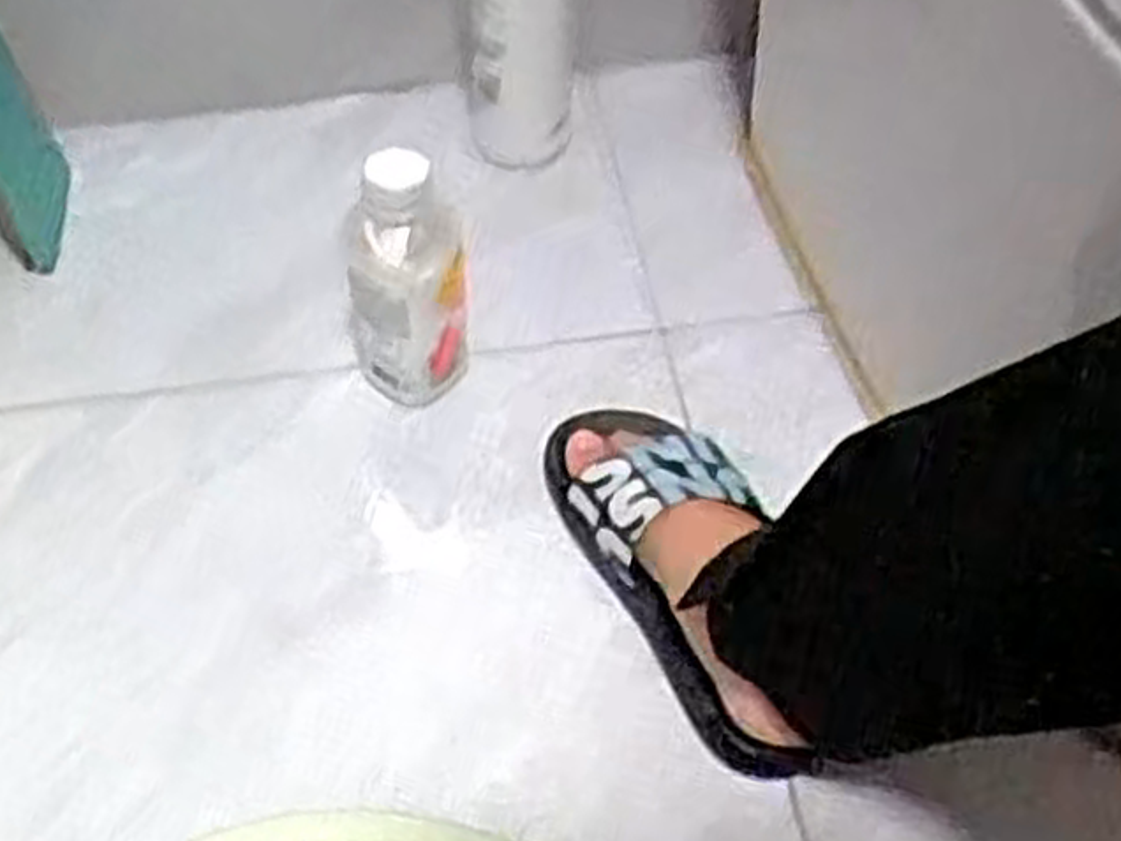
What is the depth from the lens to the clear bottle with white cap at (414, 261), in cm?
83.4
